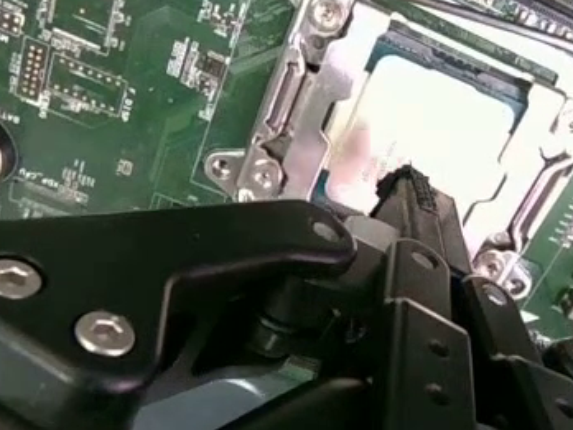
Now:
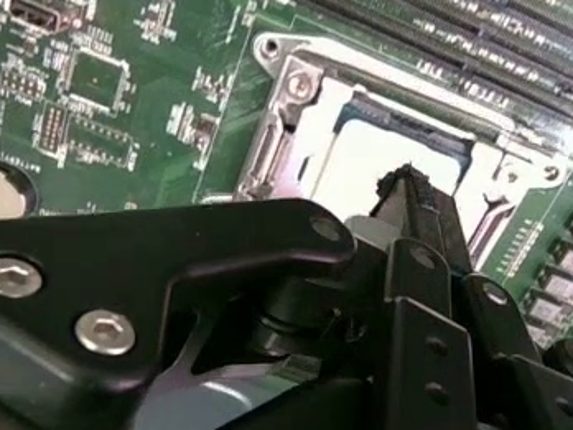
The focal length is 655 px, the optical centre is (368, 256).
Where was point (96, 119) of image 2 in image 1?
[84, 58]
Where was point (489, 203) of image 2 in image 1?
[546, 159]
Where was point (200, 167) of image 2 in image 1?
[206, 116]
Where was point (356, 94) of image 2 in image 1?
[393, 25]
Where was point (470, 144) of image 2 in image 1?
[525, 86]
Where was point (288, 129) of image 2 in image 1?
[311, 68]
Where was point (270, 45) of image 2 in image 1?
out of view
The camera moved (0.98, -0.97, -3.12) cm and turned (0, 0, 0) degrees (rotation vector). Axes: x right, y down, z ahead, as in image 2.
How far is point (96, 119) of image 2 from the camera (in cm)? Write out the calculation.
In image 1: (84, 58)
Lens distortion: small
Without the rotation = (84, 58) rotated by (0, 0, 0) degrees = (84, 58)
Disparity in y = 58 - 119 = -61 px
Pixels from centre = 58 - 256 = -198 px
Depth = (focal length * move down - pixels from centre * move ahead) / disparity = (655 * (-0.97) - (-198) * (-3.12)) / (-61) = (-635.35 - 617.76) / (-61) = -1253.11 / (-61) = 20.5 cm
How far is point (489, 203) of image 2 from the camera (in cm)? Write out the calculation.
In image 1: (546, 159)
Lens distortion: small
Without the rotation = (546, 159) rotated by (0, 0, 0) degrees = (546, 159)
Disparity in x = 546 - 489 = 57 px
Pixels from centre = 546 - 368 = 178 px
Depth = (focal length * move right - pixels from centre * move ahead) / disparity = (655 * 0.98 - 178 * (-3.12)) / 57 = (641.9 - (-555.36)) / 57 = 1197.26 / 57 = 21.0 cm
